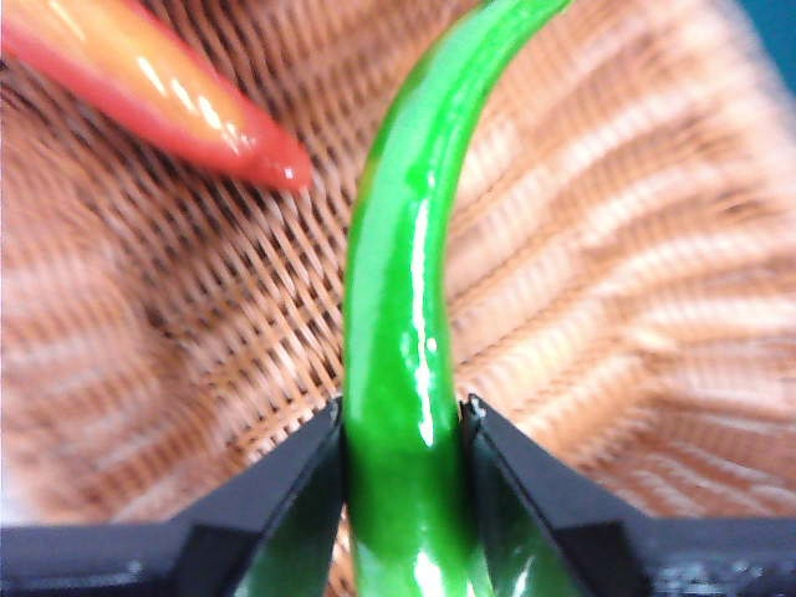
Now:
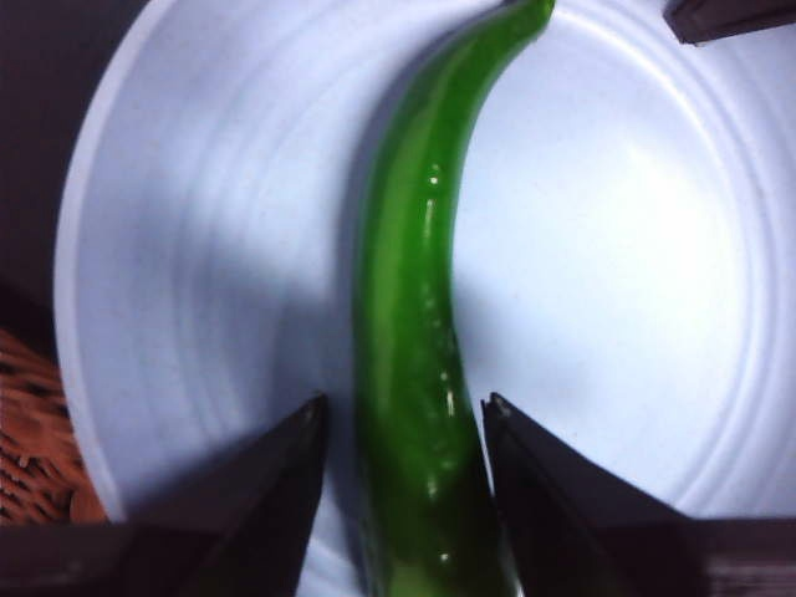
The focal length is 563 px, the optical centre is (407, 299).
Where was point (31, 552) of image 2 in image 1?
on the gripper
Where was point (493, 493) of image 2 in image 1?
on the gripper
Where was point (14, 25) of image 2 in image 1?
out of view
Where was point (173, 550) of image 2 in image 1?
on the gripper
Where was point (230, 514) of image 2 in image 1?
on the gripper
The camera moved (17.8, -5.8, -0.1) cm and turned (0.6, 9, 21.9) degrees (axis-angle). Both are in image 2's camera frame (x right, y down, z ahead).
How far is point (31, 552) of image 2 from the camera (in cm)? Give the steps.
In image 1: it moves with the camera, so can't triangulate
Depth by eye ≈ 5.4 cm
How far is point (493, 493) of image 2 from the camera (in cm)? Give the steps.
In image 1: it moves with the camera, so can't triangulate
Depth by eye ≈ 12.1 cm
